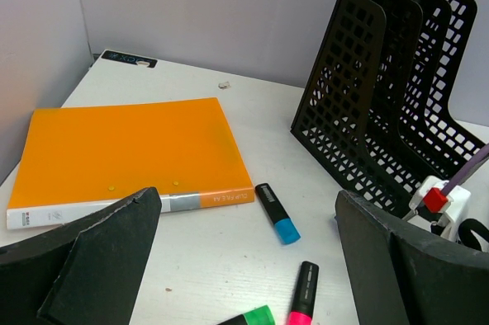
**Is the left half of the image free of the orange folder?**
no

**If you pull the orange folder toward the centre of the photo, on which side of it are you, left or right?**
right

